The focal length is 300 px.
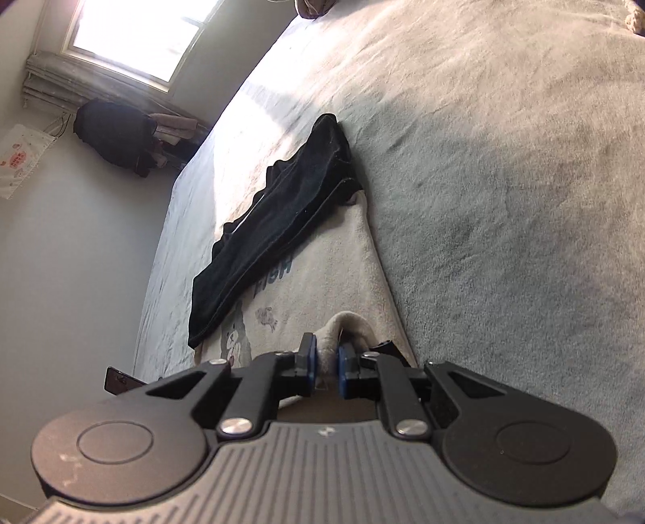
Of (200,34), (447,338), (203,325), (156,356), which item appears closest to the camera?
(447,338)

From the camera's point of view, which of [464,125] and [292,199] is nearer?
[464,125]

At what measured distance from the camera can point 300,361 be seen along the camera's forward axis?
10.1cm

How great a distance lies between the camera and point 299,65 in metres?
0.580

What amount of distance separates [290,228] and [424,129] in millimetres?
161

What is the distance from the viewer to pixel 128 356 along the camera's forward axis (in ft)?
5.514

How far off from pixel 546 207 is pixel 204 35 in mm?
2704

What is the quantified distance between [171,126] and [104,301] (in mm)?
1596

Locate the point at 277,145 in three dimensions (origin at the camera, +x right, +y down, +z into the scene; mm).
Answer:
(-78, -205, 473)

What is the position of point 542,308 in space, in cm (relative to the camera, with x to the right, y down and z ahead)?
(10.3, 1.9, 11.3)

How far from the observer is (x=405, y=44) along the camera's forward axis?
26.9 cm

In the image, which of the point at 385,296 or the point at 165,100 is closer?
the point at 385,296

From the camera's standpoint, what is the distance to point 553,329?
105mm

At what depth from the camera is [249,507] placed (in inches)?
1.36

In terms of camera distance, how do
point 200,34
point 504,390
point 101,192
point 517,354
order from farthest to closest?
point 101,192 > point 200,34 > point 517,354 > point 504,390

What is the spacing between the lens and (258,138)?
0.592 m

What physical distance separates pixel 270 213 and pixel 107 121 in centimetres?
263.3

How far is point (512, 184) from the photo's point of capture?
14.2cm

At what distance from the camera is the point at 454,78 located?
19.9 centimetres

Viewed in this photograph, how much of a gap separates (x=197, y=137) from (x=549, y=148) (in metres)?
2.859

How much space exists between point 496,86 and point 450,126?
0.168 feet

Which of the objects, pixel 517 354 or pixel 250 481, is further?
pixel 517 354

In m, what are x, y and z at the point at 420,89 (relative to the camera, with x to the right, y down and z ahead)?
(0.089, -0.164, 0.232)
